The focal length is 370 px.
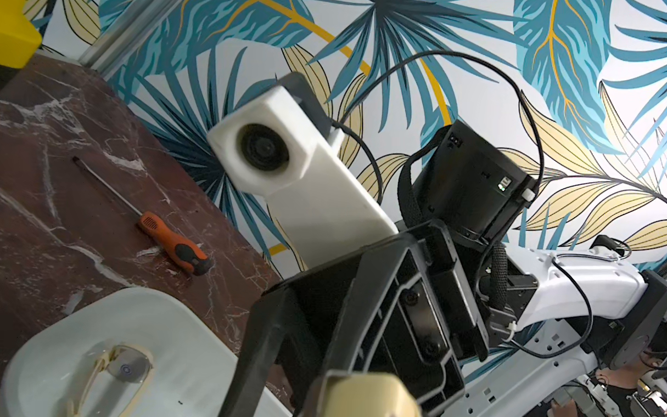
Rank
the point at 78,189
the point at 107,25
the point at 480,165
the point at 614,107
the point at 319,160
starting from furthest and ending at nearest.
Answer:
the point at 107,25
the point at 614,107
the point at 78,189
the point at 480,165
the point at 319,160

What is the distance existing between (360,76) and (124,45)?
428 mm

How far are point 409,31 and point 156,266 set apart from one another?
1.804 feet

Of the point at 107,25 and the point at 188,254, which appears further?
the point at 107,25

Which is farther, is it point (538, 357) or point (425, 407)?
point (538, 357)

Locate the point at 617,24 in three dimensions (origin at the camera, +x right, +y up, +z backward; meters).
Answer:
(0.529, 0.323, -0.611)

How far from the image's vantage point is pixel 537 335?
1.361 feet

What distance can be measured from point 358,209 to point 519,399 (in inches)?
14.64

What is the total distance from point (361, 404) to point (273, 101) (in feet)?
0.369

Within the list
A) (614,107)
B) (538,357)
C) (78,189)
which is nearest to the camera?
(538,357)

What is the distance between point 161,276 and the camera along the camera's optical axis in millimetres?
493

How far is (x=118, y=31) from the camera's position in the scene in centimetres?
74.0

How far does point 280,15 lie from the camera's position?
717mm

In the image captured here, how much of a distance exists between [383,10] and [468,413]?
638 millimetres

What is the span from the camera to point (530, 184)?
0.709 feet

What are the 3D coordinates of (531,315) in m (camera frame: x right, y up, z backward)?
(0.163, -0.083, -0.277)

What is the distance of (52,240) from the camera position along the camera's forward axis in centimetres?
41.5

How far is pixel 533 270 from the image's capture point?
28.1 centimetres

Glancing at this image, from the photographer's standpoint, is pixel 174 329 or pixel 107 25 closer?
pixel 174 329

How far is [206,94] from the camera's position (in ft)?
2.492

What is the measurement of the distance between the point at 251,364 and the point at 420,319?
0.214ft

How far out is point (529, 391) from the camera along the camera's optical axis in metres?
0.395

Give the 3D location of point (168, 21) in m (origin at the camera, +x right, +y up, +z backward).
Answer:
(-0.293, 0.322, -0.753)
